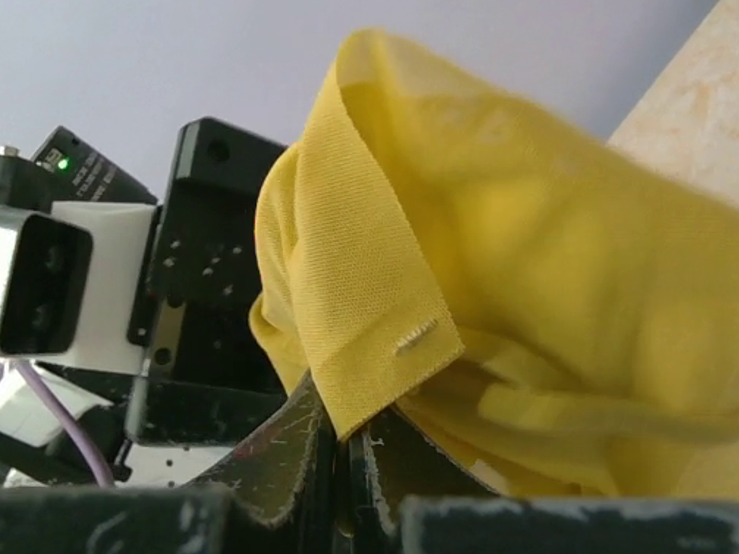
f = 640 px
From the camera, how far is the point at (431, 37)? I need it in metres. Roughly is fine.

0.77 m.

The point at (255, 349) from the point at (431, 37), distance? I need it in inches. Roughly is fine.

25 in.

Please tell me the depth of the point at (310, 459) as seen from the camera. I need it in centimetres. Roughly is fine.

8 cm.

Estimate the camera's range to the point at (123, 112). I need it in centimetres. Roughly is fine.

74 cm.

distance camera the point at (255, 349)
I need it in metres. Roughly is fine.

0.23 m.

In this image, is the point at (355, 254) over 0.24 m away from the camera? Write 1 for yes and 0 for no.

0

